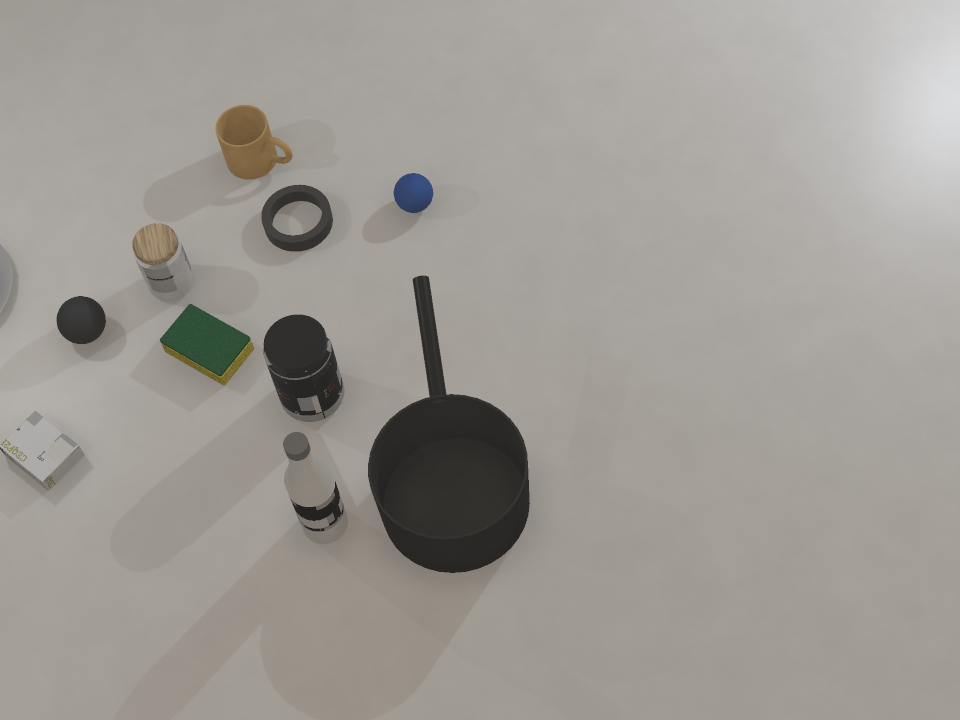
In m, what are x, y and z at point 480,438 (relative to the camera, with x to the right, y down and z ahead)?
(0.001, 0.104, 2.196)

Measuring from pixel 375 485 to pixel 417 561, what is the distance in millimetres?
112

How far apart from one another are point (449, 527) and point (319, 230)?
494mm

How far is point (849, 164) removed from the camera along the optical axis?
2384 mm

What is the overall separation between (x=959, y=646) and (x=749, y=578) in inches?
10.40

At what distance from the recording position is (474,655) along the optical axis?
2061 mm

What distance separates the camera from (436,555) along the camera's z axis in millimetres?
2068

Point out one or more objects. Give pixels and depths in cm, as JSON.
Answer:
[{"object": "ball", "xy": [81, 320], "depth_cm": 227.3}]

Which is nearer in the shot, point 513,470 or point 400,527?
point 400,527

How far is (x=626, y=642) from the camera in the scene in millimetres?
2055

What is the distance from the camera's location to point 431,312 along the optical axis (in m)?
2.155

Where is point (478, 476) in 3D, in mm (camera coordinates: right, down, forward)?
(-2, 153, 2177)

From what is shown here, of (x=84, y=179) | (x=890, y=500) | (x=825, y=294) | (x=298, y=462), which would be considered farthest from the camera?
(x=84, y=179)

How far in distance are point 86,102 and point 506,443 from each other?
89.7 cm

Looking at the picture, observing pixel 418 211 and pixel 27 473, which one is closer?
pixel 27 473

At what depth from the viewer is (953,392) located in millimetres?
2193

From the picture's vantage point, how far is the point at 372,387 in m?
2.259

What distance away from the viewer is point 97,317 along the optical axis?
7.501 feet
